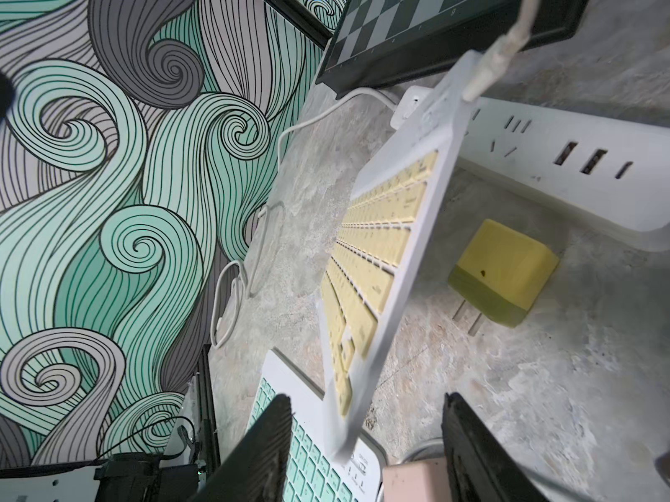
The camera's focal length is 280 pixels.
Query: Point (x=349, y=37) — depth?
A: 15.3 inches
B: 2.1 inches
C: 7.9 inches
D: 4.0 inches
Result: A
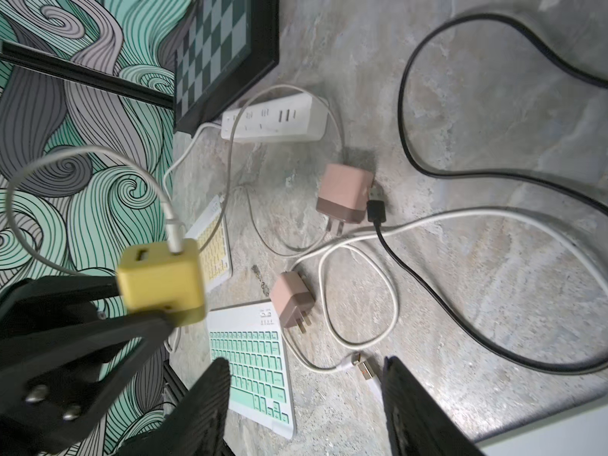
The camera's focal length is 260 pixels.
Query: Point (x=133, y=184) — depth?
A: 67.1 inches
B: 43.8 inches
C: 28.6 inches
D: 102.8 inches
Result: C
